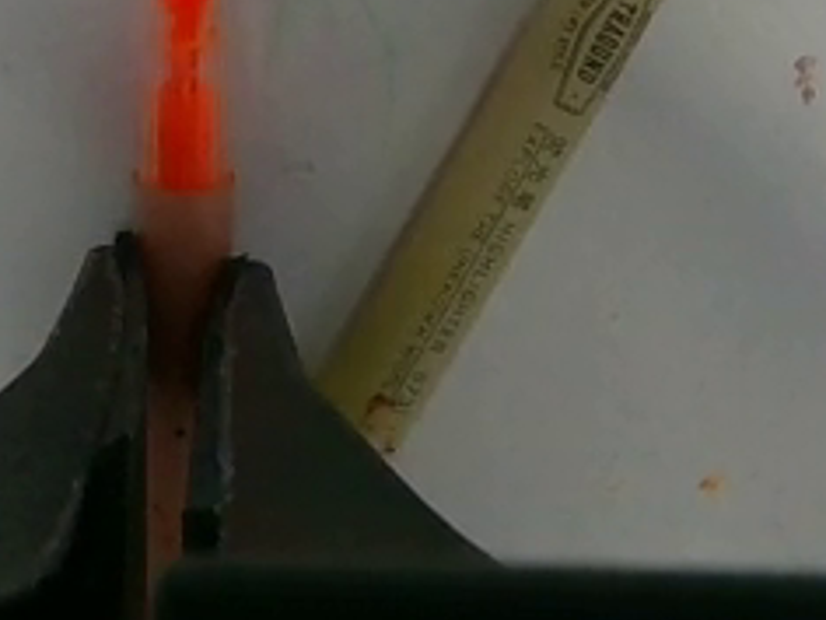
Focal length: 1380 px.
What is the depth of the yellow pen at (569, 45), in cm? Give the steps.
Physical size ≈ 1.2 cm
Opposite edges: (531, 22), (618, 74)
Size in the image = √((618 − 531)² + (74 − 22)²) = 101 px
Depth = focal length × physical size ÷ size in the image = 1380 × 1.2 ÷ 101 = 16.4 cm
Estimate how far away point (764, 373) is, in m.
0.177
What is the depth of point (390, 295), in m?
0.159
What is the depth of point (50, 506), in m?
0.080
